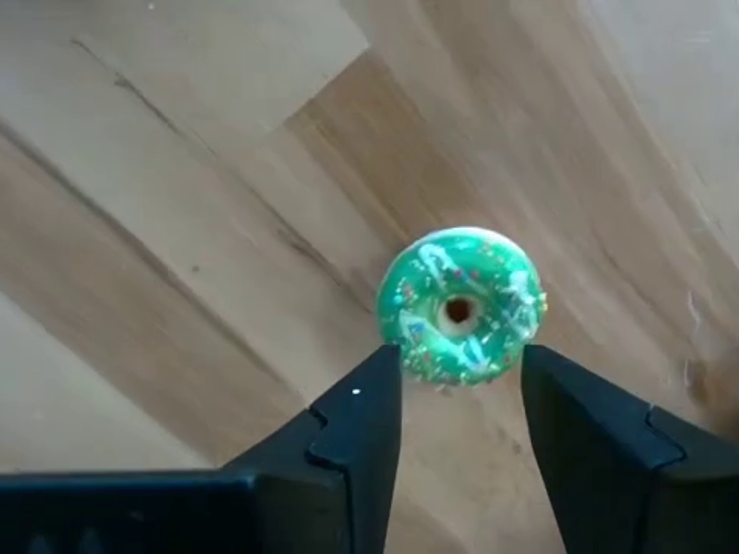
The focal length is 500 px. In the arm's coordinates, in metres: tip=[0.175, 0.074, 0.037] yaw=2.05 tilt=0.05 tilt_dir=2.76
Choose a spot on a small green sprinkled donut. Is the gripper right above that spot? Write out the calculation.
Small green sprinkled donut: pixel (461, 299)
Where the gripper would land: (456, 304)
Offset right in the picture ≈ 0.001 m
Offset up in the picture ≈ 0.000 m
Picture right, in the arm's axes = (cos(yaw), sin(yaw)) = (cos(2.05), sin(2.05)) = (-0.461, 0.887)
Picture up, in the arm's axes = (-sin(yaw), cos(yaw)) = (-0.887, -0.461)
Move = offset right × picture right + offset up × picture up = 0.001 × (-0.461, 0.887) + 0.000 × (-0.887, -0.461) = (0.000, 0.001) m
New position = tip + move = (0.175, 0.074) + (0.000, 0.001) = (0.175, 0.075) m
Distance to move = √(0.000² + 0.001²) = 0.001 m
Lined up (within 0.02 m)? 0.001 < 0.02, so yes
